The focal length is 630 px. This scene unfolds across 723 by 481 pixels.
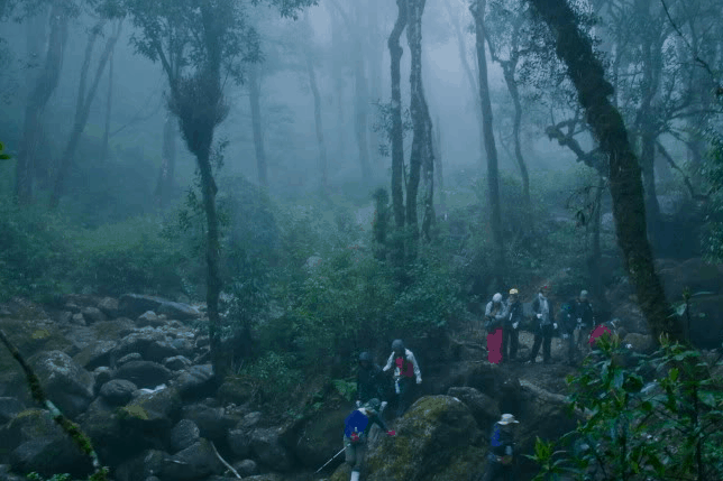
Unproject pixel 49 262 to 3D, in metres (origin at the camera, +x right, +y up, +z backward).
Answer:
(-9.72, -0.70, -21.12)

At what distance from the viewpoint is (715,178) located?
36.3 ft

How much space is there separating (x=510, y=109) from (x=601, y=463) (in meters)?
31.3

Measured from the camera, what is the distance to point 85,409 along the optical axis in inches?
529

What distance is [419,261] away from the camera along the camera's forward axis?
1601 cm

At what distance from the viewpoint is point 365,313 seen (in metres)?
14.4

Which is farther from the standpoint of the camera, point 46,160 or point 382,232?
point 46,160

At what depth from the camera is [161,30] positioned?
16.7 m

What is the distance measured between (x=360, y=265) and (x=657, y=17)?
12.1 metres

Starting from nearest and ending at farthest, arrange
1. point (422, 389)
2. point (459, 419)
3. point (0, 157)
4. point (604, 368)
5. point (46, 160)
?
point (604, 368) < point (0, 157) < point (459, 419) < point (422, 389) < point (46, 160)

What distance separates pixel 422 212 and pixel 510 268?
5910 millimetres

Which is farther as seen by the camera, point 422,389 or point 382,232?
point 382,232

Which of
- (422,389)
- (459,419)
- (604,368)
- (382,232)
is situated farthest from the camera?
(382,232)

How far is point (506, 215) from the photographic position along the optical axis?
22.2 meters

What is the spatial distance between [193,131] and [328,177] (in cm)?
3105

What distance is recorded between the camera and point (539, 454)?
3266 millimetres

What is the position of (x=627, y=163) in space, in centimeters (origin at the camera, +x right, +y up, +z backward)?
(315, 92, -716)

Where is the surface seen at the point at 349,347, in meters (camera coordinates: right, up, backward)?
(-0.22, -2.41, -14.39)

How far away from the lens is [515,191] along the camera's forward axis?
23090 millimetres

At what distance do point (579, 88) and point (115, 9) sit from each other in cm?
1327

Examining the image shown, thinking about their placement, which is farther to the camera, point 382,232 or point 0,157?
point 382,232

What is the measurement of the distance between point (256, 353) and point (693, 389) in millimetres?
13190

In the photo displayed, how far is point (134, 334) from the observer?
1647 cm
